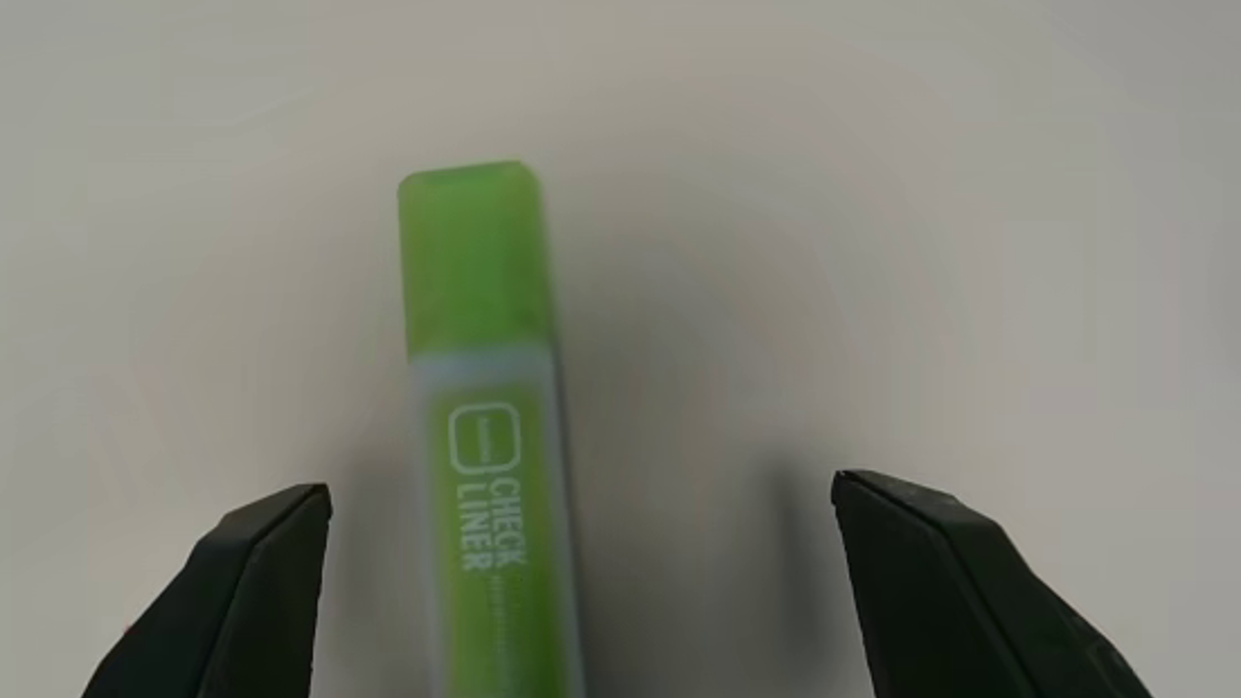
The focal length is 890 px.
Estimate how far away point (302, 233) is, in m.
0.168
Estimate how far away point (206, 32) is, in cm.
17.8
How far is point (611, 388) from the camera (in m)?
0.155
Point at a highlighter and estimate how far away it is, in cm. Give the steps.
Pixel: (501, 496)
Edge pixels: (428, 500), (567, 488)
Size in the image = sqrt((567 - 428)^2 + (500 - 488)^2) = 140 px
True size: about 2.3 cm
Distance from the camera = focal length * true size / size in the image = 890 * 2.3 / 140 = 14.6 cm
